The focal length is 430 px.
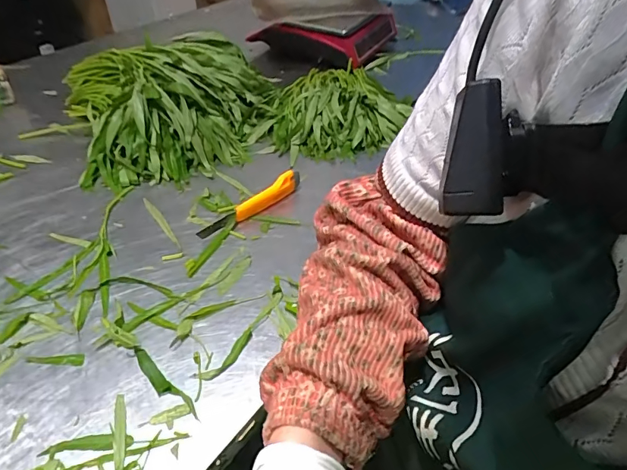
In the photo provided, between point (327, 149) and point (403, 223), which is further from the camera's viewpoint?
point (327, 149)

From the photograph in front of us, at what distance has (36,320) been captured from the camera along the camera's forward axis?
1.767 feet

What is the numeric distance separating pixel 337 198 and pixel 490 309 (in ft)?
0.452

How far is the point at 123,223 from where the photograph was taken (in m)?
0.681

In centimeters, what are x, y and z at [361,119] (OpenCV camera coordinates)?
(9.1, -22.0, 81.7)

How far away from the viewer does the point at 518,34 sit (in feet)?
0.709

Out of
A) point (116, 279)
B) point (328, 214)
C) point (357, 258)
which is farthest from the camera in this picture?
point (116, 279)

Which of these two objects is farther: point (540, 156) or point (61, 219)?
point (61, 219)

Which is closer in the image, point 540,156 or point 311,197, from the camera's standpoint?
point 540,156

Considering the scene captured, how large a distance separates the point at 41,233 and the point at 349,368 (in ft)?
2.004

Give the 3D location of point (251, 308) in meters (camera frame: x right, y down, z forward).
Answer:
(-0.080, 0.094, 0.552)

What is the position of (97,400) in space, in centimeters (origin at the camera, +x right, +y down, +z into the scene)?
(-23.2, 17.8, 46.1)

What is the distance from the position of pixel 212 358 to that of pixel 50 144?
2.126ft

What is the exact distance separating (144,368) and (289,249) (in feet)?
0.824

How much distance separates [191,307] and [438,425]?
0.372 metres

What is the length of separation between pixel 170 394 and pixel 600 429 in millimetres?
400

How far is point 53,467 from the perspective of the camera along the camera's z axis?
0.409 m

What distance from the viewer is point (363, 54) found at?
1033 mm

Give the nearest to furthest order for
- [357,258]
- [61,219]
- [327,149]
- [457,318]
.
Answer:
[457,318] < [357,258] < [61,219] < [327,149]

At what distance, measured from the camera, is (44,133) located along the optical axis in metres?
0.898

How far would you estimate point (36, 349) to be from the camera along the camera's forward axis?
0.509 metres

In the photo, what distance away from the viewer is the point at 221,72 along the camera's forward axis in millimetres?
922

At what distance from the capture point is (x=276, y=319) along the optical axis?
53.7 centimetres
